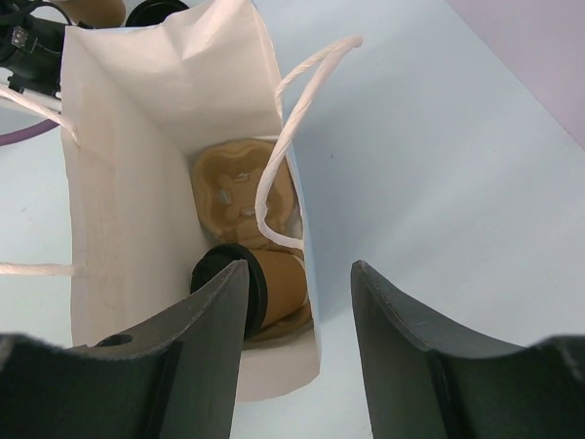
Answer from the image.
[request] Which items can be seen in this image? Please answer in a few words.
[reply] Paper bag, cups with black lids, cup carrier, gripper fingers, dark cable, white surface
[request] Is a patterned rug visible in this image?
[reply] No, there is no patterned rug in view.
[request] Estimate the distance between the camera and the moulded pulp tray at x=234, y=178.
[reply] 0.448 m
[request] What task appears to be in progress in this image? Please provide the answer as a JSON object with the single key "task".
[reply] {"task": "packing or unpacking a takeout order in a paper bag"}
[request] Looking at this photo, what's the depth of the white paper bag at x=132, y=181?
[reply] 0.269 m
